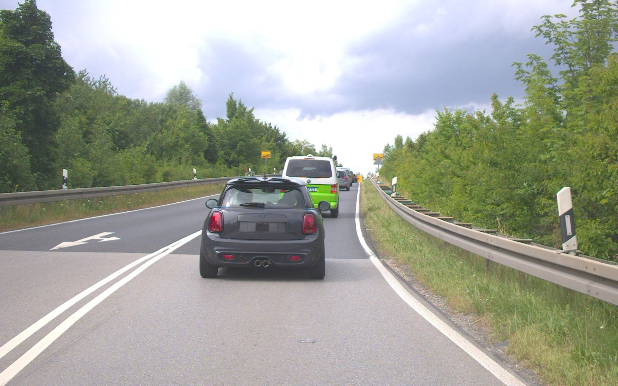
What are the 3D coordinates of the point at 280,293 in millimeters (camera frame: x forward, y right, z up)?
(13619, -330, -1279)

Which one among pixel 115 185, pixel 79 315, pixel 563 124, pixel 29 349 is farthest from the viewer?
pixel 115 185

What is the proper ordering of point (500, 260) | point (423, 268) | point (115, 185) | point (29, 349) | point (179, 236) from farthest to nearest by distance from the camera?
1. point (115, 185)
2. point (179, 236)
3. point (423, 268)
4. point (500, 260)
5. point (29, 349)

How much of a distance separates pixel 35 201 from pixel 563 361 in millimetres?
21701

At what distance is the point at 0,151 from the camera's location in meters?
31.6

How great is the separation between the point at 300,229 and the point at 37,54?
76.3ft

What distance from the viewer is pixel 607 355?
26.7 ft

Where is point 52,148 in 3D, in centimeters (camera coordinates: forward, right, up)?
(3645, -840, 133)

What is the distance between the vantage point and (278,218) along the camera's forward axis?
47.7ft

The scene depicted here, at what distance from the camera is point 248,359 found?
351 inches

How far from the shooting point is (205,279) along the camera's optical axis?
49.5 feet

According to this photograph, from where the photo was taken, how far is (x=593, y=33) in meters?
18.8

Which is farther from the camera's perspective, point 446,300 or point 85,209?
point 85,209

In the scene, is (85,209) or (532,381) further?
(85,209)

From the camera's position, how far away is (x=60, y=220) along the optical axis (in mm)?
27937

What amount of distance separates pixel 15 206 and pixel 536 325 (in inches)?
776

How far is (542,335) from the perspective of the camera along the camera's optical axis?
30.5ft

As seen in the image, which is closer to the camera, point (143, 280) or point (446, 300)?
point (446, 300)

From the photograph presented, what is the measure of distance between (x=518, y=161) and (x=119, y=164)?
90.5 ft

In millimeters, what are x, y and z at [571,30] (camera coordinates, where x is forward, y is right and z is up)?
(18431, 4417, 2639)

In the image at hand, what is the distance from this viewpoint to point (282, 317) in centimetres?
1157

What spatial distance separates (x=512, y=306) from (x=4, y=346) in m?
4.81

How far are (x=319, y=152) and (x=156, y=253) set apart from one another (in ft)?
53.1
